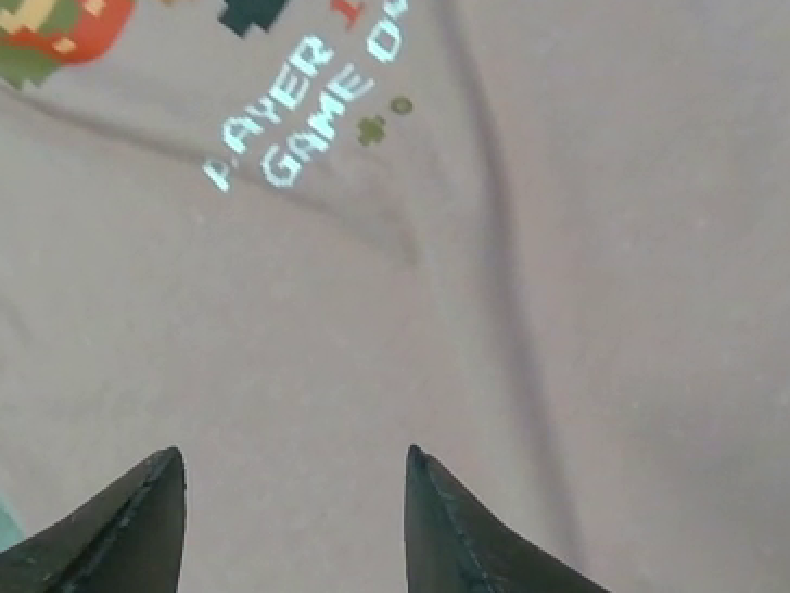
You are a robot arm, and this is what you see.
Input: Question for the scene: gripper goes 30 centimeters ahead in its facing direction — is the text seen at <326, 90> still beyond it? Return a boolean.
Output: false
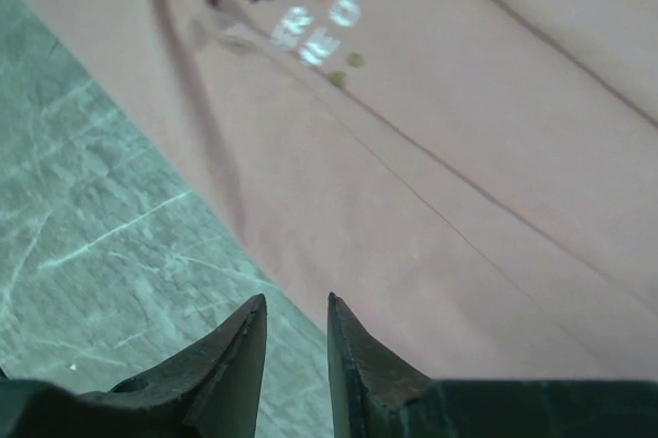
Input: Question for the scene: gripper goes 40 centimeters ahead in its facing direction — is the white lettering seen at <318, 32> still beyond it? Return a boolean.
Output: false
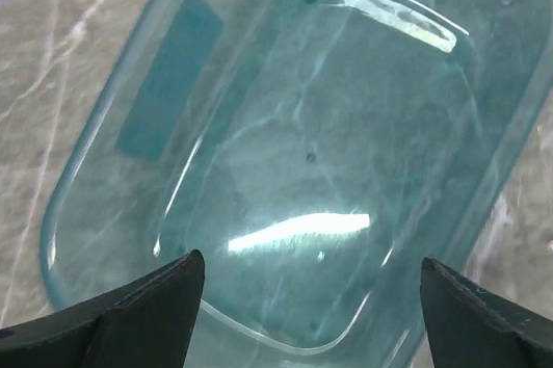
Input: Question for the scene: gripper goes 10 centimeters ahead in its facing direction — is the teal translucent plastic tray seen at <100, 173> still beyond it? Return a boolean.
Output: true
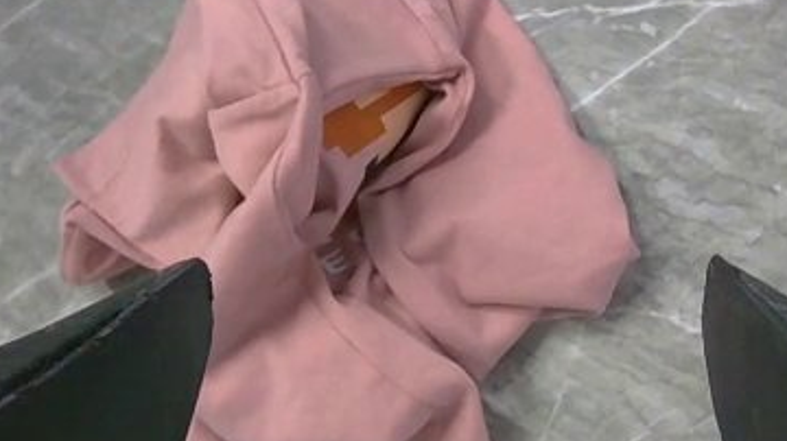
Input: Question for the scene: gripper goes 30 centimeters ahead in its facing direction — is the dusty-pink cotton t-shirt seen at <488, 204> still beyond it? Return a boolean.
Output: false
